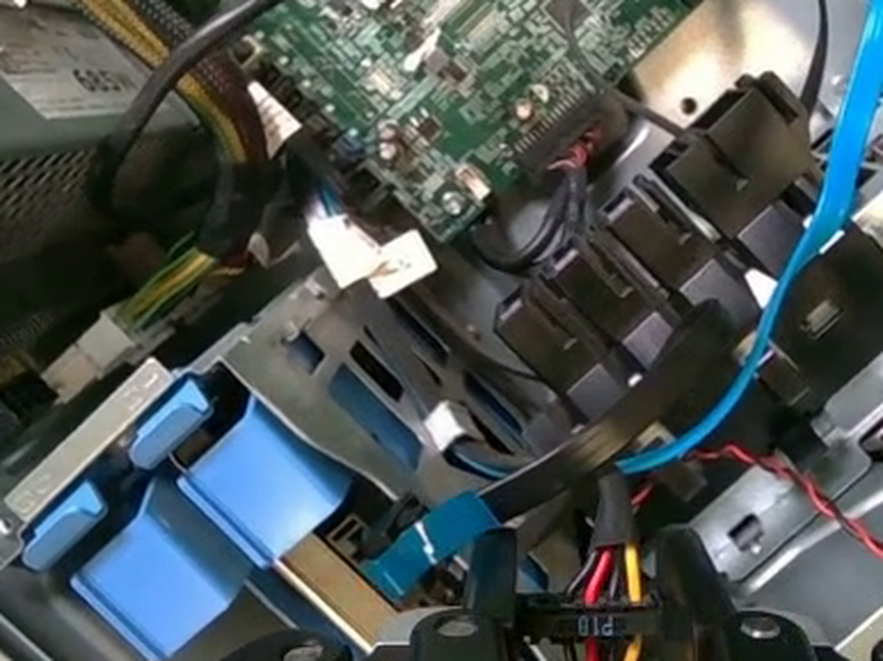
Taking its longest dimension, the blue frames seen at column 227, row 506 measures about 0.054 m.
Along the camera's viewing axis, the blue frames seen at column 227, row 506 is 0.181 m out.
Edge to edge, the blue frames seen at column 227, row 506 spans 0.035 m.
